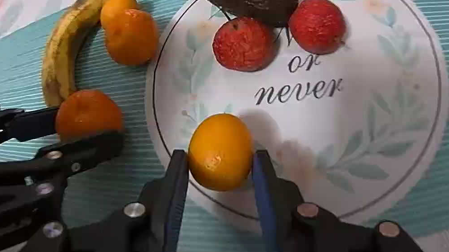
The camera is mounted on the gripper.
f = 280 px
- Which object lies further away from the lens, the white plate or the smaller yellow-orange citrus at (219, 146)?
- The farther one is the white plate.
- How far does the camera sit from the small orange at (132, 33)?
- I'd say 17 cm.
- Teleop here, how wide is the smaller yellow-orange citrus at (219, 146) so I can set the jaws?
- Somewhere near 3 cm.
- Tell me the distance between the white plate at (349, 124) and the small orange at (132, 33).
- It comes to 15 cm.
